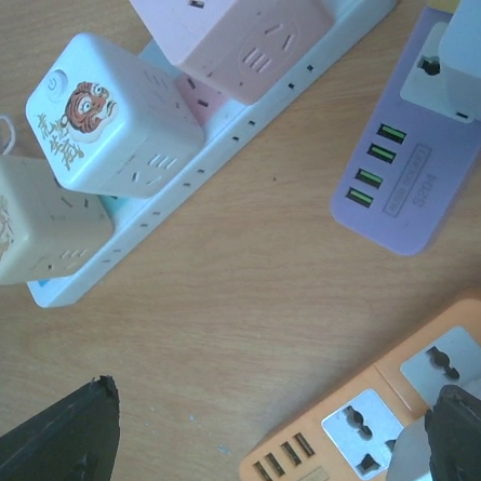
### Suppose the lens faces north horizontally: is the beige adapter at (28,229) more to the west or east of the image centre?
west

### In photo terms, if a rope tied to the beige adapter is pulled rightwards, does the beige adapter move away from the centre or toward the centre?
toward the centre

